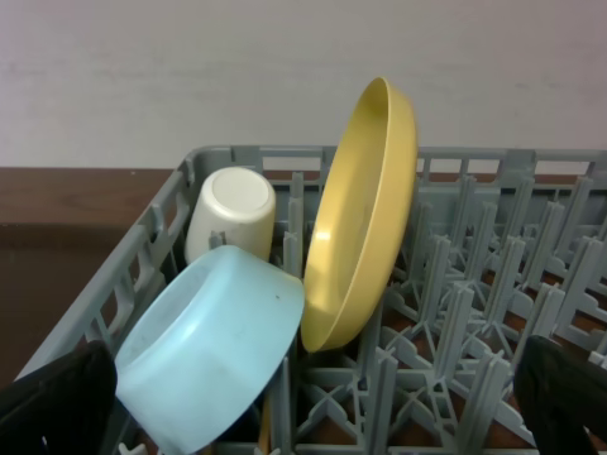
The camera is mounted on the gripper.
[request] Please compute the straight-line distance between the spot at (25, 142) and the spot at (372, 334).
a: 6.6 centimetres
b: 62.0 centimetres
c: 29.3 centimetres
d: 13.9 centimetres
[reply] b: 62.0 centimetres
[request] Do you think the spot at (25, 142) or the spot at (545, 229) is closer to the camera?
a: the spot at (25, 142)
b: the spot at (545, 229)
[reply] b: the spot at (545, 229)
[request] camera to the spot at (347, 113) distance pls
a: 28.6 centimetres
b: 116.2 centimetres
c: 234.0 centimetres
d: 57.7 centimetres
[reply] d: 57.7 centimetres
[request] Check whether the distance from the camera to the spot at (372, 334) exceeds 10 centimetres.
a: No
b: Yes
[reply] b: Yes
[request] Using depth, how far is the spot at (210, 71) from the spot at (545, 229)?
a: 22.1 centimetres
b: 10.8 centimetres
c: 45.1 centimetres
[reply] c: 45.1 centimetres
